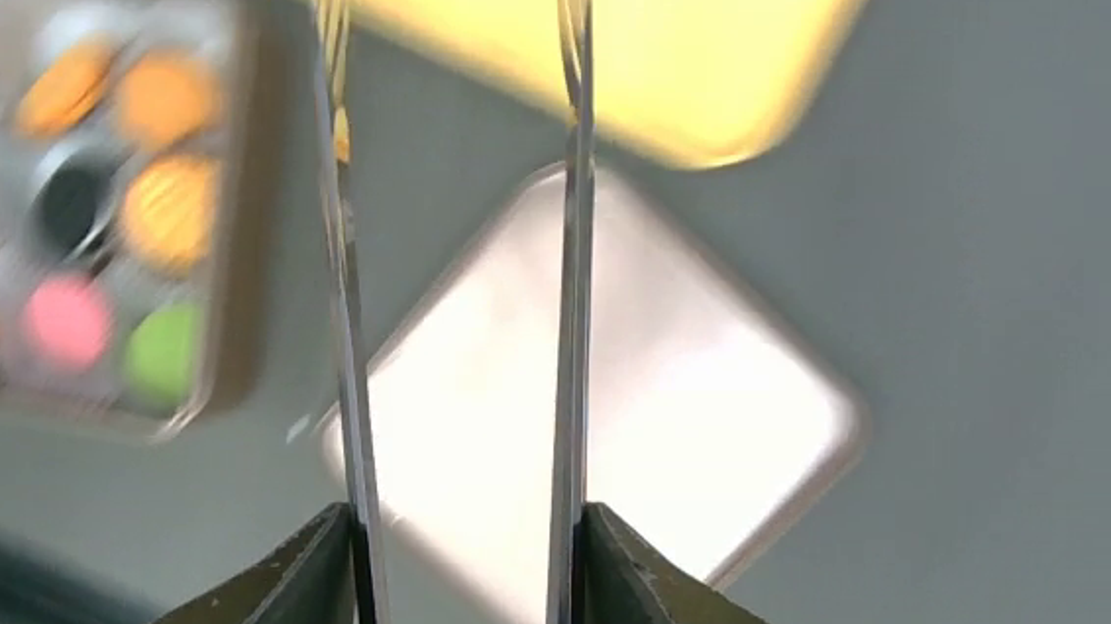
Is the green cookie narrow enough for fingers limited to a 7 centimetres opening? yep
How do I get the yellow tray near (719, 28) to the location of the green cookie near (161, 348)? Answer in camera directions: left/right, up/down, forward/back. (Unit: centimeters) left 24.9; down 13.3; forward 3.1
